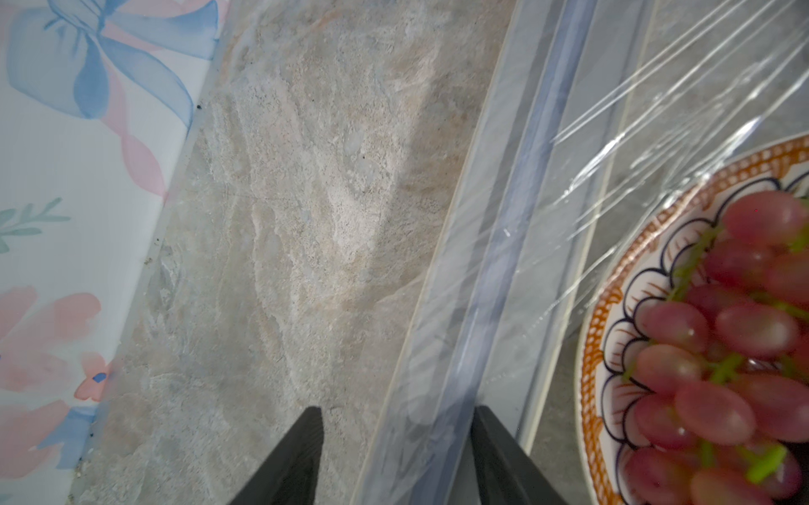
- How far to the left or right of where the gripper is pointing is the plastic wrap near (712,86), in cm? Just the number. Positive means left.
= -16.4
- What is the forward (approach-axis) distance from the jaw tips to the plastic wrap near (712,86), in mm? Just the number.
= 107
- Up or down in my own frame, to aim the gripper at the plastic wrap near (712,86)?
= up
